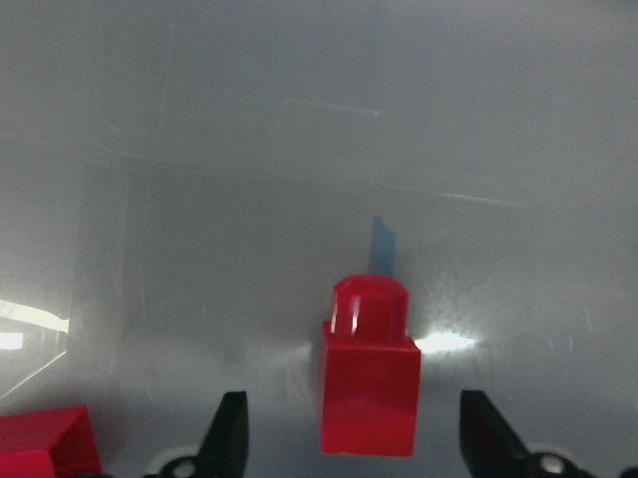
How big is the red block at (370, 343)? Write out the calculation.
Real span ≈ 6.0 cm
Edges: (366, 454), (374, 275)
Apparent span = √((374 − 366)² + (454 − 275)²) = 179 px
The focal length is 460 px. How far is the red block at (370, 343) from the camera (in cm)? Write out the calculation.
Depth = focal length × real span ÷ apparent span = 460 × 6.0 ÷ 179 = 15.4 cm
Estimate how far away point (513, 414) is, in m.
0.19
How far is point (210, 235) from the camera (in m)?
0.18
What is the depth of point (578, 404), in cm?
19.5
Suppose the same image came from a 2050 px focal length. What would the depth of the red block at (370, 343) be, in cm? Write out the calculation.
Depth = focal length × real span ÷ apparent span = 2050 × 6.0 ÷ 179 = 68.7 cm
